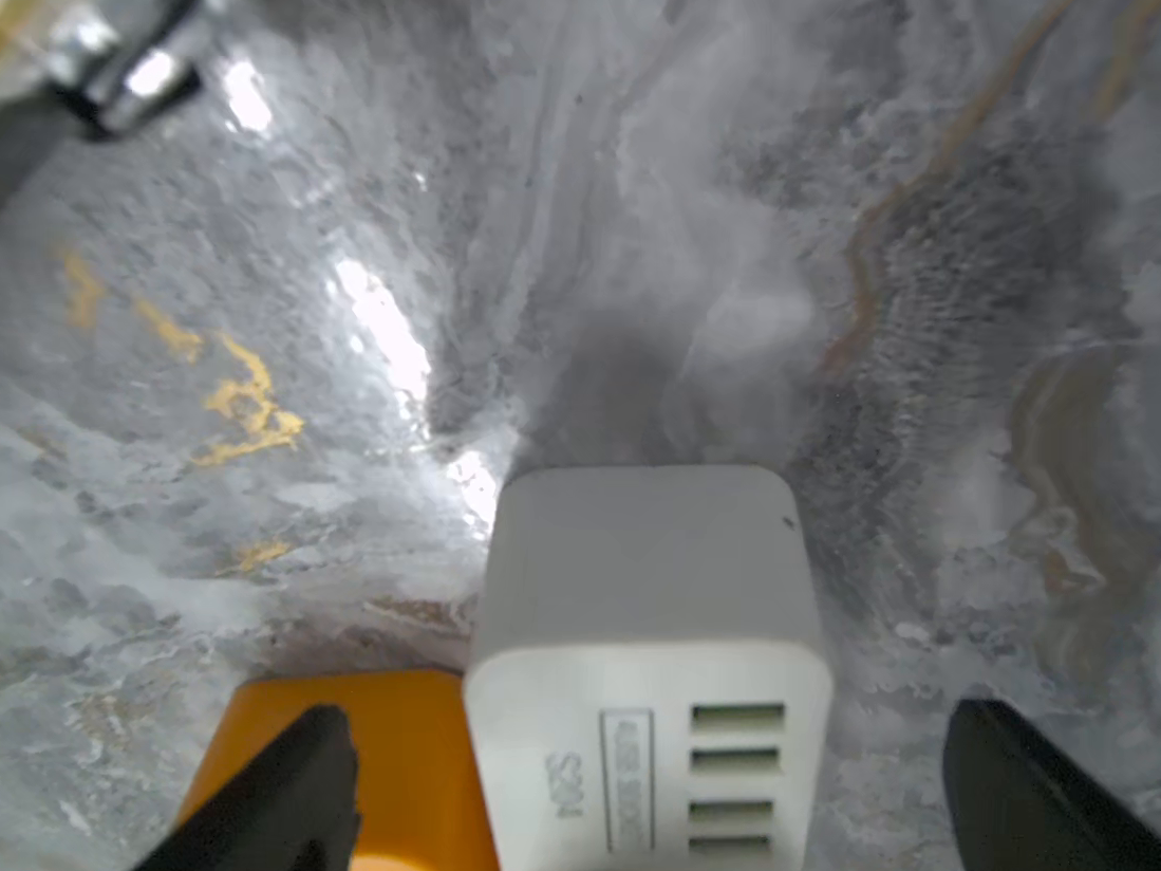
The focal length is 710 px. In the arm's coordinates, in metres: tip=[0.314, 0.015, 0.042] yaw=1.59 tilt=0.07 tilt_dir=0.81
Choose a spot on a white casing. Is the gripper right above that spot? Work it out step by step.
White casing: pixel (648, 612)
Going straight down, the gripper lands at: (657, 739)
Error right in the picture ~ -0.001 m
Error up in the picture ~ 0.018 m
Picture right, in the arm's axes = (cos(yaw), sin(yaw)) = (cos(1.59), sin(1.59)) = (-0.019, 1.000)
Picture up, in the arm's axes = (-sin(yaw), cos(yaw)) = (-1.000, -0.019)
Move = error right * picture right + error up * picture up = -0.001 * (-0.019, 1.000) + 0.018 * (-1.000, -0.019) = (-0.018, -0.001) m
New position = tip + move = (0.314, 0.015) + (-0.018, -0.001) = (0.296, 0.014) m
Distance to move = sqrt((-0.018)**2 + (-0.001)**2) = 0.018 m
Lined up (within 0.02 m)? 0.018 < 0.02, so yes
